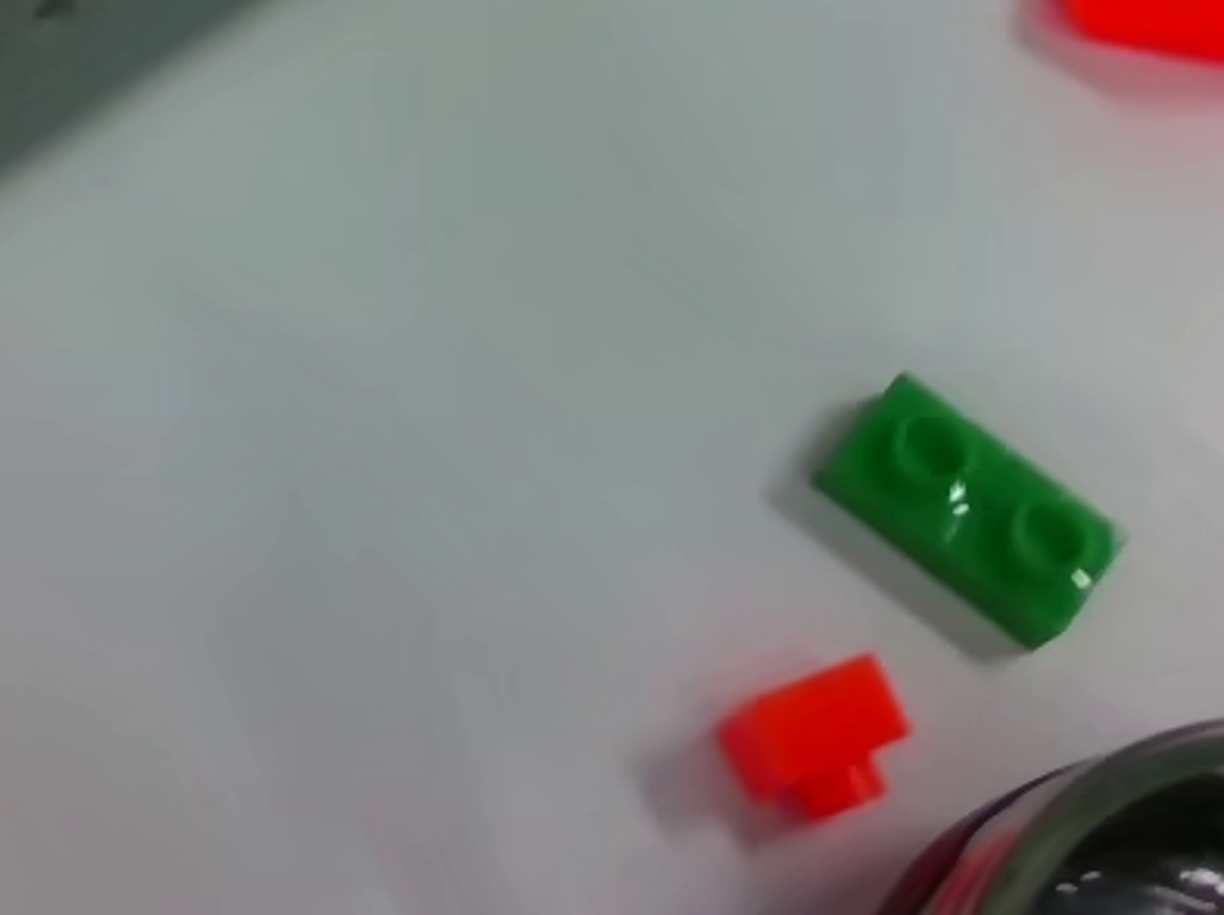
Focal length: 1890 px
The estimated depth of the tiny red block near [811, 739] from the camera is 22 centimetres.
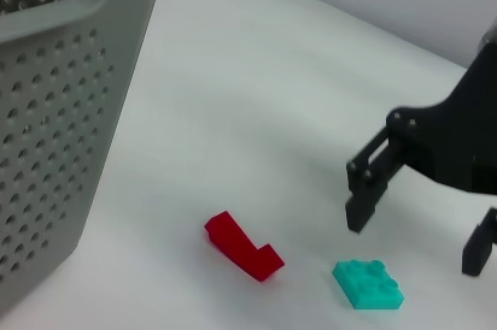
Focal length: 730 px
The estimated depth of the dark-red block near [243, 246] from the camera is 42 centimetres.
